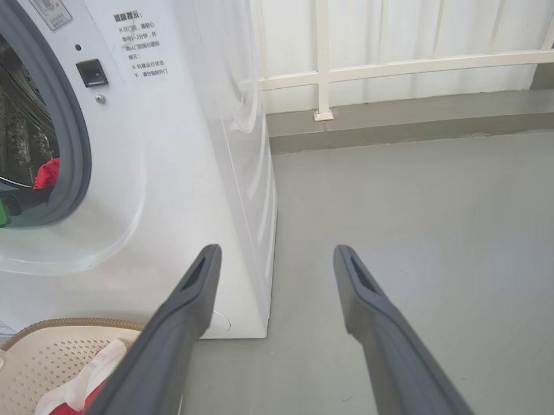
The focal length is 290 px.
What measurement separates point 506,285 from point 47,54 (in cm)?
70.7

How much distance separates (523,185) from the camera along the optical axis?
2.292 ft

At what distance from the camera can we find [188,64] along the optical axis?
20.9cm

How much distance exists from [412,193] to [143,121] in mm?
682

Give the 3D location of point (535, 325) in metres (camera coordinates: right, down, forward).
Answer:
(0.404, 0.185, 0.436)

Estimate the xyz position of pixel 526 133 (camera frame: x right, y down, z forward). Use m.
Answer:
(0.786, -0.234, 0.883)

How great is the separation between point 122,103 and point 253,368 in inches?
16.04

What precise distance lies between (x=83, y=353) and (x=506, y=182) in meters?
0.970

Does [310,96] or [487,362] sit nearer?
[487,362]

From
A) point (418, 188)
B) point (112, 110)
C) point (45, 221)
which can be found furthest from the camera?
point (418, 188)

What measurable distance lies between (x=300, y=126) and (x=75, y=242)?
28.41 inches

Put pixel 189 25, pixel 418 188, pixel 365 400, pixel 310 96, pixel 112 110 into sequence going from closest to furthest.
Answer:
pixel 189 25, pixel 112 110, pixel 365 400, pixel 418 188, pixel 310 96

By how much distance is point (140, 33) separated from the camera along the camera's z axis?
0.192 meters

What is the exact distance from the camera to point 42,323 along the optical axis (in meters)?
0.396

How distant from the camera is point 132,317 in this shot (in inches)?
16.54

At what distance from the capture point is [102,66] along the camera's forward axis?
0.222 meters

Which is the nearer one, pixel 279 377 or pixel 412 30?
pixel 279 377

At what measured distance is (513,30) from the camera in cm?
84.8

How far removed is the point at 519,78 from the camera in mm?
968

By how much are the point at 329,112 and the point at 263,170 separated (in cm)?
52.7

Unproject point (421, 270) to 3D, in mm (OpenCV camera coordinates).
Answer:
(278, 119, 547)

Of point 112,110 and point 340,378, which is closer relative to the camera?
point 112,110

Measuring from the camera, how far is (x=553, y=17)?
80.2 centimetres
